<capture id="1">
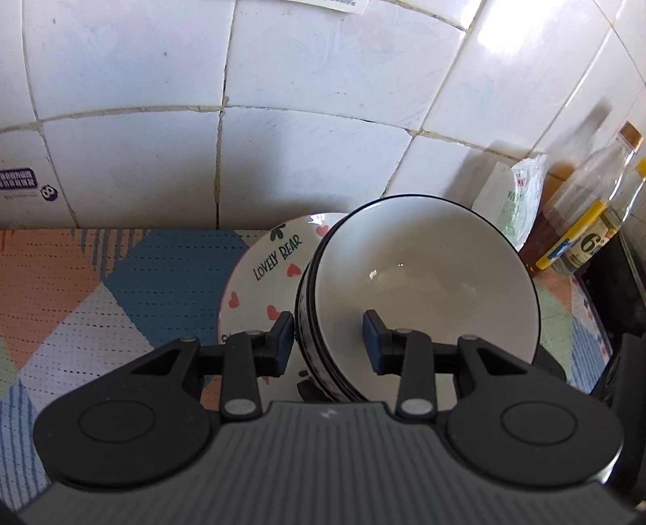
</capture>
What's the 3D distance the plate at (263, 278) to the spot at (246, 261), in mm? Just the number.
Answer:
19
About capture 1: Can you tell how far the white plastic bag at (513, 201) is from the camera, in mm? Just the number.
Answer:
252
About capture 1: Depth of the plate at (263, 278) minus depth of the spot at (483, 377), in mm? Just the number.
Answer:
149
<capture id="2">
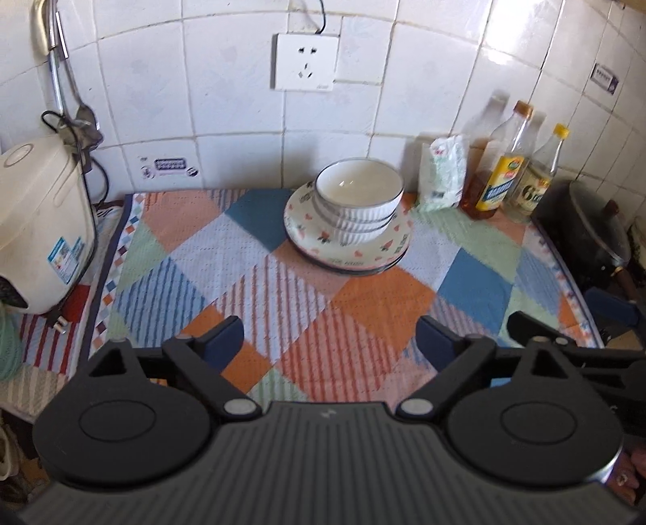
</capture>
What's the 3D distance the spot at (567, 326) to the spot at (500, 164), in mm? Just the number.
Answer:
340
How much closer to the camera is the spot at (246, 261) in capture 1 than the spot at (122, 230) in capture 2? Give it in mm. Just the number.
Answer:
256
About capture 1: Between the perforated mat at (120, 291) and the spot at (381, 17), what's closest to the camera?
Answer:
spot at (381, 17)
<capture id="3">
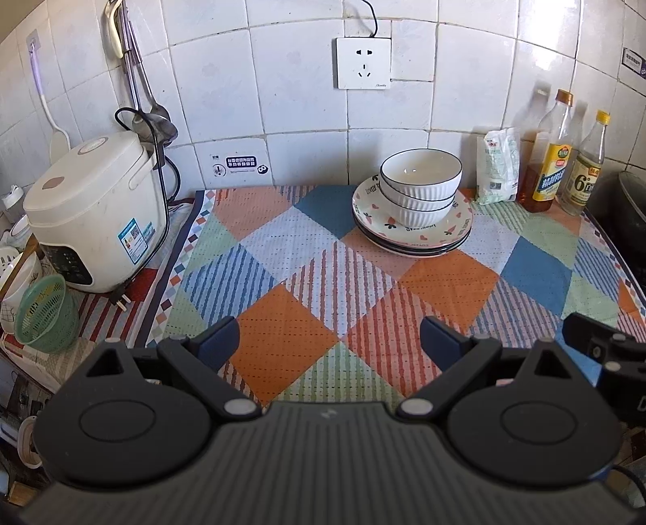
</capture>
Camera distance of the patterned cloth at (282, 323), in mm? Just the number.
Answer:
392
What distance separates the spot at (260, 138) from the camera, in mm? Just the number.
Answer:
534
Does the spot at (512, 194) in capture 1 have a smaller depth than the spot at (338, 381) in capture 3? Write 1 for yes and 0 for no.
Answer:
1
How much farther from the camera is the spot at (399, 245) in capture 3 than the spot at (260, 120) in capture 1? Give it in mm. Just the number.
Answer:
222
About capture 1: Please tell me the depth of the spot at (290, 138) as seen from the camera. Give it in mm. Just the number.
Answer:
214
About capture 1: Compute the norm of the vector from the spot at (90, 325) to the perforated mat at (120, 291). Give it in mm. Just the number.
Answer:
41
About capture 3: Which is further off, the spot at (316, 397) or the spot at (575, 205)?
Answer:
spot at (575, 205)
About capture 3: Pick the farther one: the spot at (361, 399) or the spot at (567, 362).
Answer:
spot at (361, 399)
